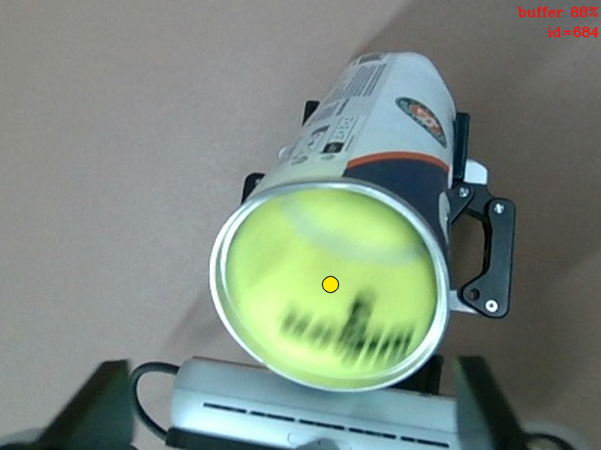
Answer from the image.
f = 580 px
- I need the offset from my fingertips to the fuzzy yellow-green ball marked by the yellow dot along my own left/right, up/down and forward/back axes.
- Move 0.010 m right, 0.016 m up and 0.028 m forward.
